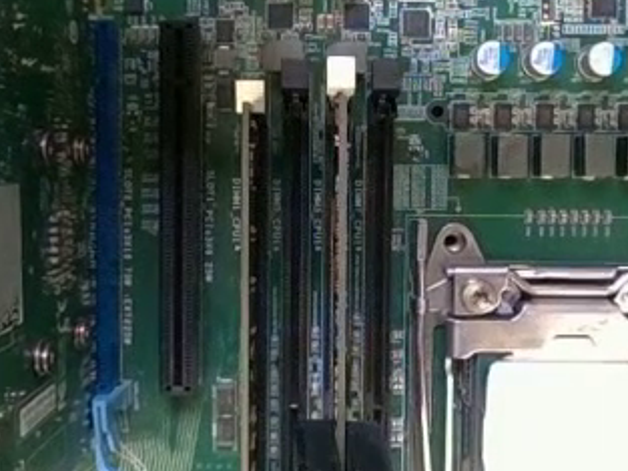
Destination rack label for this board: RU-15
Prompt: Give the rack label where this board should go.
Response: The board should go to RU-15.

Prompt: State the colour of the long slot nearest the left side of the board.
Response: The long slot nearest the left side is blue.

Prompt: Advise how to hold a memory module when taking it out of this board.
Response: By its edges, gently

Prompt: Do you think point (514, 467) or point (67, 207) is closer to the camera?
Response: point (67, 207)

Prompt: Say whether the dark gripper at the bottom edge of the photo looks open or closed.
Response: Closed, or nearly closed

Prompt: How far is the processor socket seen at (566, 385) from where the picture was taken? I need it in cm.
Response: roughly 19.5 cm

